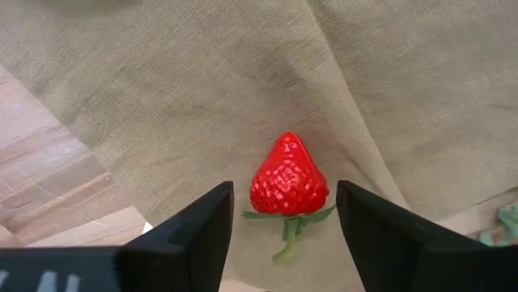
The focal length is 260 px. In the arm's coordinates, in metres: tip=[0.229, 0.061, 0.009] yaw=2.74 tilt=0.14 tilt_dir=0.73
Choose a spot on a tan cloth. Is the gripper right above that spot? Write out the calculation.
Tan cloth: pixel (202, 89)
Spot straight below the gripper: (289, 190)
Error right in the image: about -0.036 m
Error up in the image: about 0.039 m
Image right, in the arm's axes = (cos(yaw), sin(yaw)) = (cos(2.74), sin(2.74)) = (-0.920, 0.391)
Image up, in the arm's axes = (-sin(yaw), cos(yaw)) = (-0.391, -0.920)
Move = error right * image right + error up * image up = -0.036 * (-0.920, 0.391) + 0.039 * (-0.391, -0.920) = (0.018, -0.050) m
New position = tip + move = (0.229, 0.061) + (0.018, -0.050) = (0.247, 0.011) m
Length of the move = sqrt(0.018^2 + (-0.050)^2) = 0.053 m
Lined up (within 0.02 m)? 0.053 >= 0.02, so no
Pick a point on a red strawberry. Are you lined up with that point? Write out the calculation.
Red strawberry: pixel (289, 180)
Spot straight below the gripper: (289, 190)
Error right in the image: about -0.001 m
Error up in the image: about 0.010 m
Image right, in the arm's axes = (cos(yaw), sin(yaw)) = (cos(2.74), sin(2.74)) = (-0.920, 0.391)
Image up, in the arm's axes = (-sin(yaw), cos(yaw)) = (-0.391, -0.920)
Move = error right * image right + error up * image up = -0.001 * (-0.920, 0.391) + 0.010 * (-0.391, -0.920) = (-0.003, -0.010) m
New position = tip + move = (0.229, 0.061) + (-0.003, -0.010) = (0.226, 0.051) m
Length of the move = sqrt((-0.003)^2 + (-0.010)^2) = 0.010 m
Lined up (within 0.02 m)? 0.010 < 0.02, so yes
